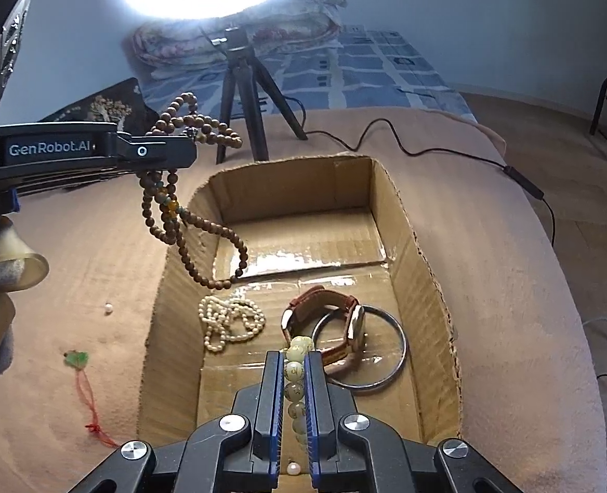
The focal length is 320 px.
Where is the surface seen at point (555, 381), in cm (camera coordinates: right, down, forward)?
(20.4, 10.1, 18.0)

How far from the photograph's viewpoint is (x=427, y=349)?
0.597 ft

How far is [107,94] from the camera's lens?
1.296 feet

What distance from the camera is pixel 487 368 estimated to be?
0.654 feet

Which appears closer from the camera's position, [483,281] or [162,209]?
[162,209]

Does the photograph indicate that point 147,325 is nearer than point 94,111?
Yes

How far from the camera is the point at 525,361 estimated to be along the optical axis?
0.647 feet

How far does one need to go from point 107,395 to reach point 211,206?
202mm

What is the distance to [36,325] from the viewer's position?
0.907ft

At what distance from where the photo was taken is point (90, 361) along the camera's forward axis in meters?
0.24

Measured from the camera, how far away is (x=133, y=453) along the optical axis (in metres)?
0.06

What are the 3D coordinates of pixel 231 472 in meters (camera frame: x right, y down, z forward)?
(-0.017, 0.054, 0.061)

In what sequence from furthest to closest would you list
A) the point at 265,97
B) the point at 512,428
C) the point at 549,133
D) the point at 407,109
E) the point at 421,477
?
the point at 549,133 → the point at 265,97 → the point at 407,109 → the point at 512,428 → the point at 421,477

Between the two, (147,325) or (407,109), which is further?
(407,109)

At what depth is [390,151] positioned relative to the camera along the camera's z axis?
1.329 feet

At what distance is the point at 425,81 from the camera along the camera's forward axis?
647mm

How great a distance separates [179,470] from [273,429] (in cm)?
2.8

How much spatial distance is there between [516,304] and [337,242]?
0.17m

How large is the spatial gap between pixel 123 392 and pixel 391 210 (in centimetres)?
27.0

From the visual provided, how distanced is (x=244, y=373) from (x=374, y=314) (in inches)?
4.25

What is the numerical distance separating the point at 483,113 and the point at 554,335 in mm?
1364

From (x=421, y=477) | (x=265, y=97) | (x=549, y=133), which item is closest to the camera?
(x=421, y=477)

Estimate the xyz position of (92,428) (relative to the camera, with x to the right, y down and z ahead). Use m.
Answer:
(-0.178, 0.148, 0.192)
